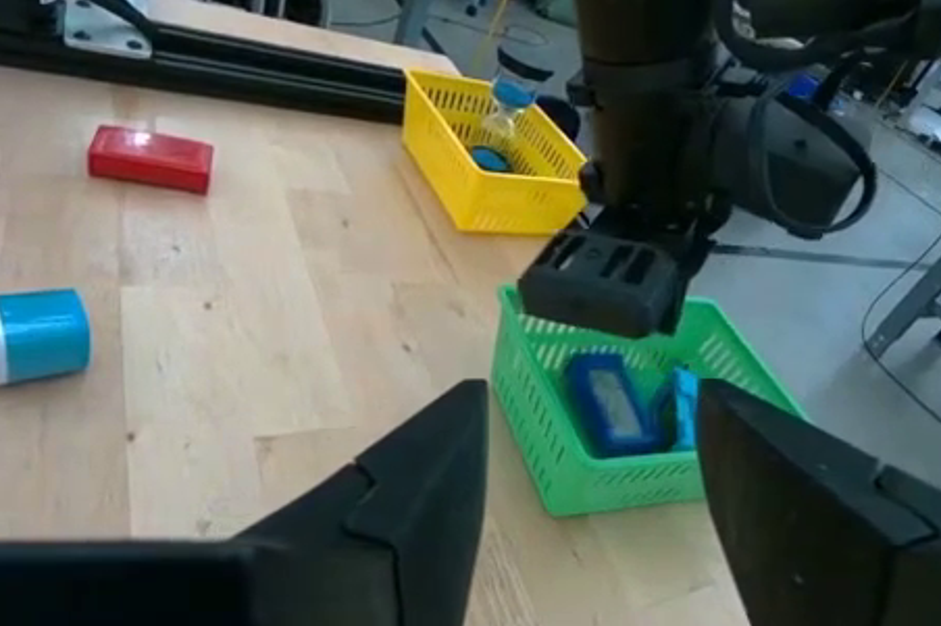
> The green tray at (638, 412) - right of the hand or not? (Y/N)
Y
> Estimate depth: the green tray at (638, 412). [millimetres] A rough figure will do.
~364 mm
